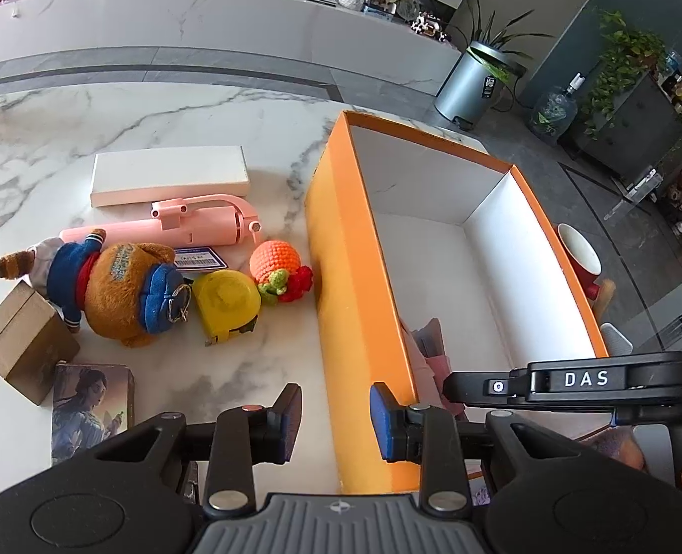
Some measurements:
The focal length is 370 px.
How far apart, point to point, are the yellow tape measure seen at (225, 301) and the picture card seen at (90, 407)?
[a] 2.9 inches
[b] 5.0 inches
[b]
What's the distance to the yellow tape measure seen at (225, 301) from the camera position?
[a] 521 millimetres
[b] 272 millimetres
[b]
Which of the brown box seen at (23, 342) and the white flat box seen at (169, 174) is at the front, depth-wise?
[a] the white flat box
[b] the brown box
[b]
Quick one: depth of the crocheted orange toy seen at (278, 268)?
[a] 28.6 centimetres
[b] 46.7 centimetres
[a]
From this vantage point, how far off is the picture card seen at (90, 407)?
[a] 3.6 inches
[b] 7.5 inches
[b]
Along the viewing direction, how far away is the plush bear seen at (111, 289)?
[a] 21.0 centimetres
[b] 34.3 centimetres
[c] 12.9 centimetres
[a]
